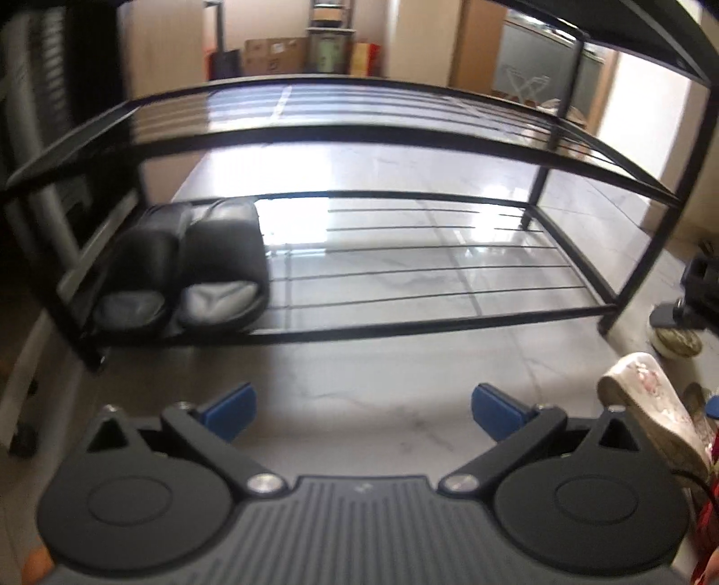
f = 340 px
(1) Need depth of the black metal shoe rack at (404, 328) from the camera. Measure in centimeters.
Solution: 36 cm, roughly.
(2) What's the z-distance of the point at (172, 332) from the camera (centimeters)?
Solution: I'd say 31 cm.
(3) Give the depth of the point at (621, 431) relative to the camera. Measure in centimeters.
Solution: Close to 7 cm.
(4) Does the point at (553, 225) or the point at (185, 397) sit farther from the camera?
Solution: The point at (553, 225).
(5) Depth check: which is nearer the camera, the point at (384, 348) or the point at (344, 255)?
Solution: The point at (384, 348), it seems.
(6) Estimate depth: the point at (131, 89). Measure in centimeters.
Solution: 34 cm or so.
